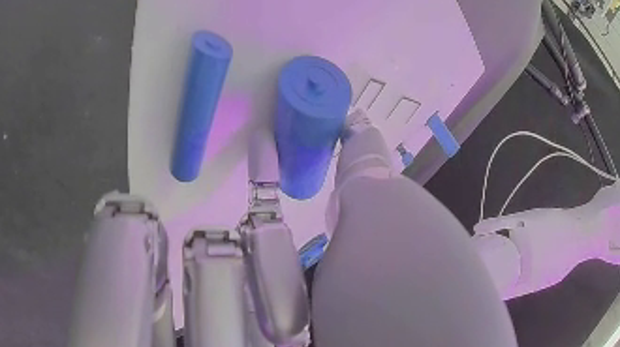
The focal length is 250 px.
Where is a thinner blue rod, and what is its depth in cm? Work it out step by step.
Pixel: (201, 107)
Opposite edges: (178, 180), (215, 35)
Apparent size = sqrt((215 - 178)**2 + (180 - 35)**2) = 150 px
Physical size ~ 4.9 cm
Depth = focal length * physical size / apparent size = 250 * 4.9 / 150 = 8.2 cm
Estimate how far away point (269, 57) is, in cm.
9.9
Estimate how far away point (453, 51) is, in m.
0.19
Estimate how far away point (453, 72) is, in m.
0.23
